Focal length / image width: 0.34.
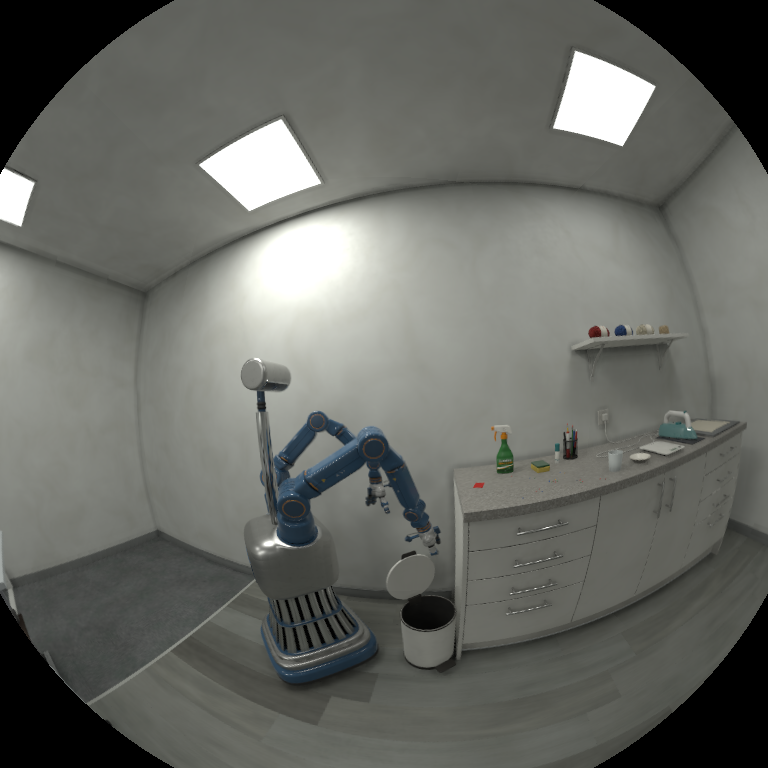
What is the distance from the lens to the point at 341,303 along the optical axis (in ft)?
4.834

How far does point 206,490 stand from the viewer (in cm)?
162.3

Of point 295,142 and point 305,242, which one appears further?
point 305,242

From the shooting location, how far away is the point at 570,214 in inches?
47.87

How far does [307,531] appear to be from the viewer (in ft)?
2.568

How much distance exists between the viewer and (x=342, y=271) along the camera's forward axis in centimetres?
148.6

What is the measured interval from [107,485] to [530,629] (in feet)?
10.894

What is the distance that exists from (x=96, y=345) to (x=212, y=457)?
1.726m

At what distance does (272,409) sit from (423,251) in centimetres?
131.5

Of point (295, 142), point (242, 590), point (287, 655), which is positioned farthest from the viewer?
point (242, 590)

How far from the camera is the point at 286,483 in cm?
80.7

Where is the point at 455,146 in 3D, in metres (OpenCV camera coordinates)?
(0.416, -1.381, 1.052)

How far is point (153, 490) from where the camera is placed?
179.4cm

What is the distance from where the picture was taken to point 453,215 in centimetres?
137.4

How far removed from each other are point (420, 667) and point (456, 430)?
1251 millimetres

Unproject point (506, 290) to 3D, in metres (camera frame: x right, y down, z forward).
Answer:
(0.681, -0.520, 1.296)

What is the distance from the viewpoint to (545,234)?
49.37 inches

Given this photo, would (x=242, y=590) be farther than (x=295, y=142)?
Yes

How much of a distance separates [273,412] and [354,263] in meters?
1.035

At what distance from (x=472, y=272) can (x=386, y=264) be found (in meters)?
0.498

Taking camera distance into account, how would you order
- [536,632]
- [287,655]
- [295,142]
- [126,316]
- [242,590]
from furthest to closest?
[126,316], [242,590], [295,142], [536,632], [287,655]

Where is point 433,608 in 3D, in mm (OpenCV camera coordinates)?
(241, 1092, 940)

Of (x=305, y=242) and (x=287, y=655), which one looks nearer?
(x=287, y=655)
